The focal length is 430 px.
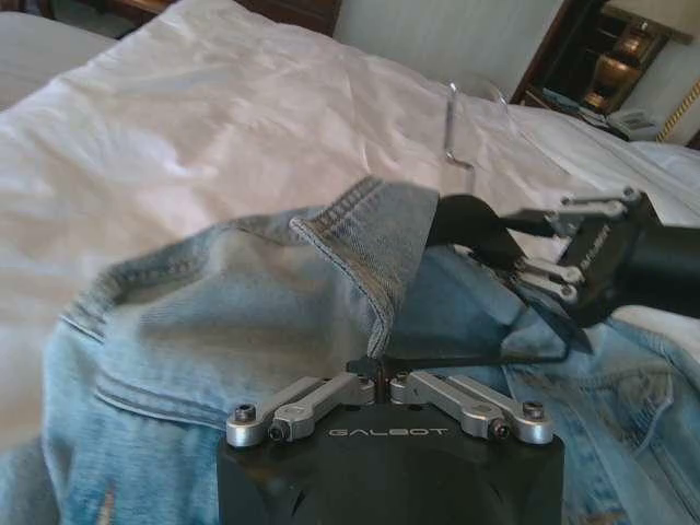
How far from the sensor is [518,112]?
1.481 meters

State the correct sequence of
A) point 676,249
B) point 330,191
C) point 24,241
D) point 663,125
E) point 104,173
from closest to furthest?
point 676,249 < point 24,241 < point 104,173 < point 330,191 < point 663,125

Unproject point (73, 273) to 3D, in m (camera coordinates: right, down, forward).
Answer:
(-0.220, 0.005, 0.339)

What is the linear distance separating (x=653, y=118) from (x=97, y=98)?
2375 millimetres

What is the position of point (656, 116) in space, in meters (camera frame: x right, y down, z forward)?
(1.559, -0.776, 2.181)

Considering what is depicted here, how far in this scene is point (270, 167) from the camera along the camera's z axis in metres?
0.561

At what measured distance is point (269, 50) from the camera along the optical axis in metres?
1.040

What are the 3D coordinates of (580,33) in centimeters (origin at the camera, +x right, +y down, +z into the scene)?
(168.7, -173.4, 315.0)

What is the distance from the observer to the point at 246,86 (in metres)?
0.801

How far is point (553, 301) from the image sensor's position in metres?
0.274

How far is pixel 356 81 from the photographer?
1057mm

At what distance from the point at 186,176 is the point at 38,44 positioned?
0.930 meters

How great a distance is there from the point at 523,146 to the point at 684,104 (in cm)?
147.5

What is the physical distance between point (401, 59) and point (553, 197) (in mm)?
2837

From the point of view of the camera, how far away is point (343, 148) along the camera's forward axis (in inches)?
27.50

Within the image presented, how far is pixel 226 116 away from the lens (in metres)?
0.667

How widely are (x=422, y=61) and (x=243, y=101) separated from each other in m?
3.017

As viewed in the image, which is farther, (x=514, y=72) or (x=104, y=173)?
(x=514, y=72)

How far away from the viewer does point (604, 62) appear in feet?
7.175

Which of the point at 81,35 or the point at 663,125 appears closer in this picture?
the point at 81,35

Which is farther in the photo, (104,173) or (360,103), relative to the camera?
(360,103)

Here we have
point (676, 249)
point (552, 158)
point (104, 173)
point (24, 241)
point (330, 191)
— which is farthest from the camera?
point (552, 158)
